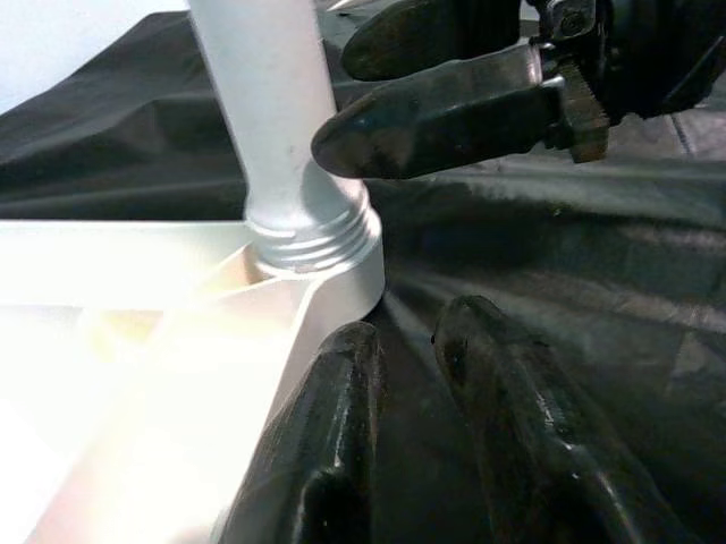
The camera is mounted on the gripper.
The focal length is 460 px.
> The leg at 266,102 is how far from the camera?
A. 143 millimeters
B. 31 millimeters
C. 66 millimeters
A.
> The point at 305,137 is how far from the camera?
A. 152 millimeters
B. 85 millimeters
A.
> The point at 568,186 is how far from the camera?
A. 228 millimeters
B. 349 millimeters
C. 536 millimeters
A.
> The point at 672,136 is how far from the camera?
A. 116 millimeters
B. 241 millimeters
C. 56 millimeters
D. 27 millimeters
B.
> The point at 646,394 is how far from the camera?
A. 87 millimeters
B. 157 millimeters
B.
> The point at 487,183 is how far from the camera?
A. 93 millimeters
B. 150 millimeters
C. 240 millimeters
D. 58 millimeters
C.
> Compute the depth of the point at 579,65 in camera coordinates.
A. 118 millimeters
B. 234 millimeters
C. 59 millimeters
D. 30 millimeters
A.
